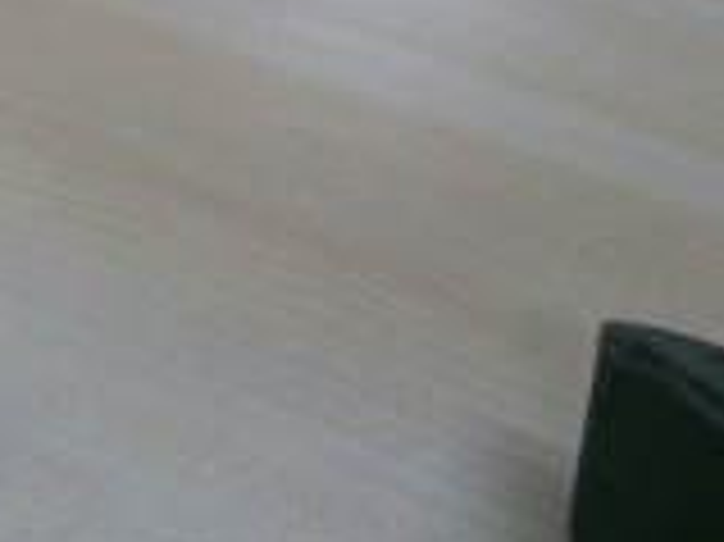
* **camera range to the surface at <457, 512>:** 11.1 cm
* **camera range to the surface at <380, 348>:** 11.8 cm
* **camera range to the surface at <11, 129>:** 12.3 cm
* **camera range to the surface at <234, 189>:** 12.6 cm
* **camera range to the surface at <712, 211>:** 13.9 cm
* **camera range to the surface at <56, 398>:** 10.6 cm
